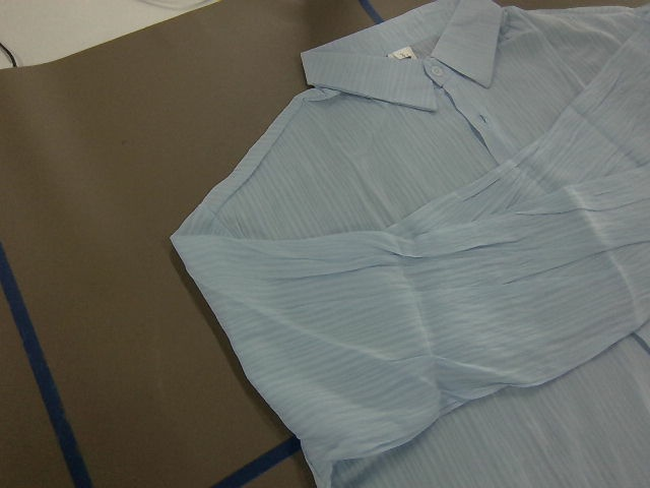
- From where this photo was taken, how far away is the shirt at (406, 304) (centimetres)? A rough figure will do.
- Looks like 36 cm.
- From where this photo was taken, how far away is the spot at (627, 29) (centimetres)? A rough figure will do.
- Looks like 50 cm.
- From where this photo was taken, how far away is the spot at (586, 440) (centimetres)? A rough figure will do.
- Looks like 33 cm.
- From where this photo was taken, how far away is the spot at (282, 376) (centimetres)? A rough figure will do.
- Looks like 33 cm.
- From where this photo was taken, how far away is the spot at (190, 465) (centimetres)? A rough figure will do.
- Looks like 31 cm.
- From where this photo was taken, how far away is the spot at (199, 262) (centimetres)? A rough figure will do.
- Looks like 36 cm.
